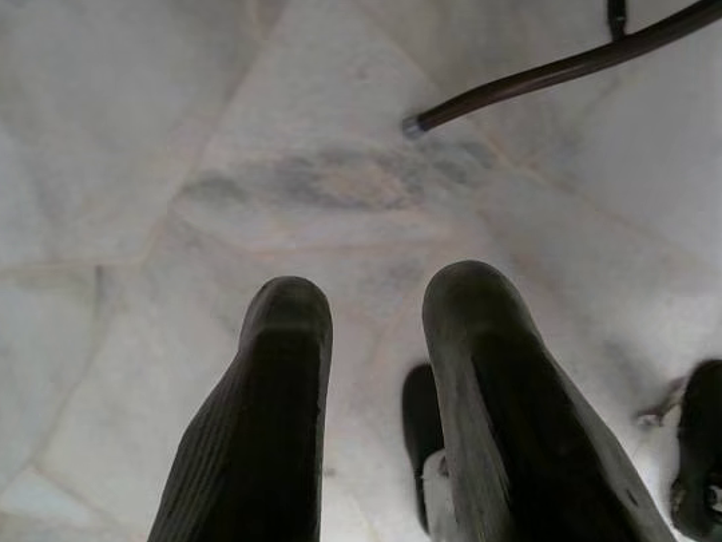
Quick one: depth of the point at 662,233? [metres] 0.602 metres.
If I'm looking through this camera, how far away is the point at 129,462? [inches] 25.3 inches.
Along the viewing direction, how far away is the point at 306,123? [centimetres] 64.1 centimetres.
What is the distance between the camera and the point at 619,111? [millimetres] 609 millimetres.
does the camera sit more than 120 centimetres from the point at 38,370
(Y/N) N.
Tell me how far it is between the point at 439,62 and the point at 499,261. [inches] 9.4 inches.
